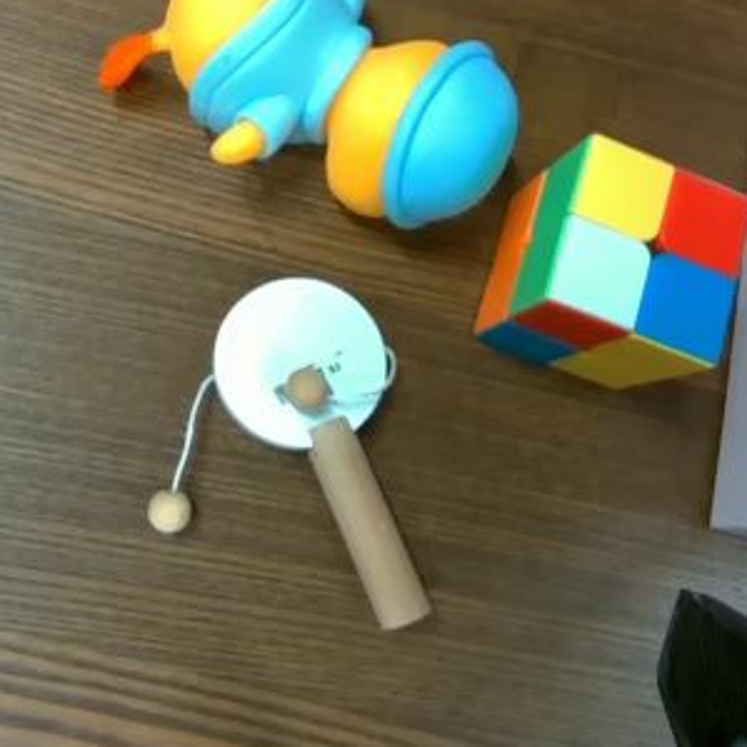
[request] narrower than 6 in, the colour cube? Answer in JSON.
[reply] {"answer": true}
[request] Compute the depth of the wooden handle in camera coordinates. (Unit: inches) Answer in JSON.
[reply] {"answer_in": 8.8}
